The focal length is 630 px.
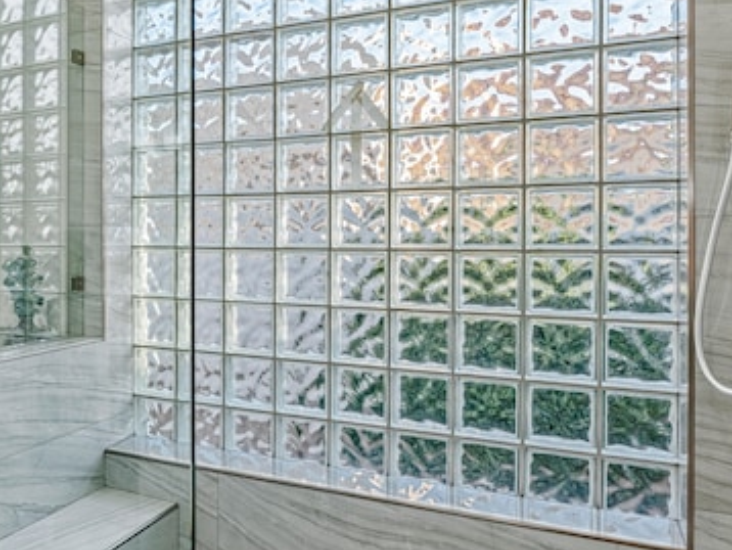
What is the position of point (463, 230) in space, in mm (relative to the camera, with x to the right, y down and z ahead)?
(254, -127, 1749)

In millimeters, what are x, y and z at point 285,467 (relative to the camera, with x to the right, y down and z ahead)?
(-245, 557, 1866)

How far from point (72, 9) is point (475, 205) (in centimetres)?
110

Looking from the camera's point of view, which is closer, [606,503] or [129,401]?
[129,401]

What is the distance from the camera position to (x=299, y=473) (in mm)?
1825

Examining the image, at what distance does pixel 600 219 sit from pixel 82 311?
1.24 meters

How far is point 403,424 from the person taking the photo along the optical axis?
1.83 metres

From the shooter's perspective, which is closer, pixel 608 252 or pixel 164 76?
pixel 164 76

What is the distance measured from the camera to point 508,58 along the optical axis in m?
1.68

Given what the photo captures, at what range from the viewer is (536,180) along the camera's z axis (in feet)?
5.52

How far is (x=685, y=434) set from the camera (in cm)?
161

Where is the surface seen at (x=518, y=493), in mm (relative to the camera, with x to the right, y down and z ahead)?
(380, 558, 1744)

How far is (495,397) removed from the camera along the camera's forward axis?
176 centimetres

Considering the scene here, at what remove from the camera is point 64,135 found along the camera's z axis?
3.90ft

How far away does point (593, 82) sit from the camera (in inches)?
64.0

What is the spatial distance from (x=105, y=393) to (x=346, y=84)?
1114 millimetres

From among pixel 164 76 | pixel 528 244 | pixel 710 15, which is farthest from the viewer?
pixel 528 244

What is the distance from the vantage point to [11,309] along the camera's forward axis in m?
1.16

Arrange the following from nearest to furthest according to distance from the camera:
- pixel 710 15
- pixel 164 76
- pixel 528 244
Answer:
pixel 164 76
pixel 710 15
pixel 528 244

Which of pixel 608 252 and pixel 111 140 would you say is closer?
pixel 111 140

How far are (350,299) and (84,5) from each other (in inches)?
42.0

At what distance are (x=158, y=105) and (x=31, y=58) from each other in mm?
340

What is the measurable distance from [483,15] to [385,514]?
134 centimetres
